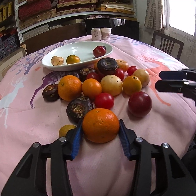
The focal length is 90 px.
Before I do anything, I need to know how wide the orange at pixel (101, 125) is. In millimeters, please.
About 43 mm, judging by the image.
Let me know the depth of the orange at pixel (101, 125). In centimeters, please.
9.4 cm or so.
